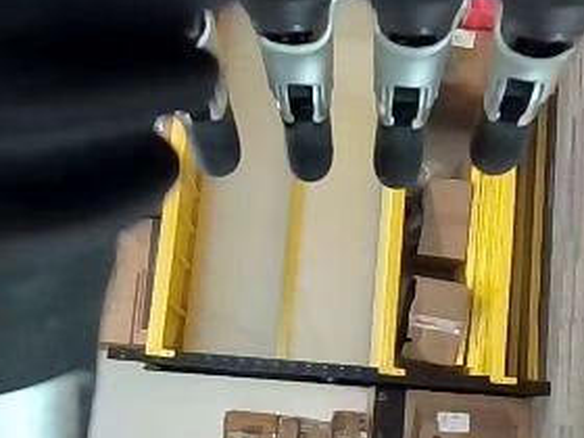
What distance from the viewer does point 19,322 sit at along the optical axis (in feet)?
0.253

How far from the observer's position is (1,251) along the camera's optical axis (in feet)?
0.231

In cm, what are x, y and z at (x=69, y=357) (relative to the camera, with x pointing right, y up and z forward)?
(-3.1, -1.9, 9.2)

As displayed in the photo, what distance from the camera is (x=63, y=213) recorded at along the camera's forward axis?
72 millimetres

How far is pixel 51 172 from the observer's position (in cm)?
7.0

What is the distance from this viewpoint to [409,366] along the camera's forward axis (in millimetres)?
2105

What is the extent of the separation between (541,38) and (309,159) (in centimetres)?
10.1

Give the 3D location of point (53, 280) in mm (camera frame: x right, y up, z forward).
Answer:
(-27, -7, 76)

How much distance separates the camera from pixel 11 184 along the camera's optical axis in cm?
6.8

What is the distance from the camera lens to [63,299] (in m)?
0.079

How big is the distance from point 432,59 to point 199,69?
0.096 m

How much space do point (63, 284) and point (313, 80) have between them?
0.104 meters

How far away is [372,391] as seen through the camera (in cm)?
220.8

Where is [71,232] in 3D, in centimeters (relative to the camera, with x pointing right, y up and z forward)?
(-2.4, -0.2, 7.4)

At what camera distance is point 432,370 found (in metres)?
2.090
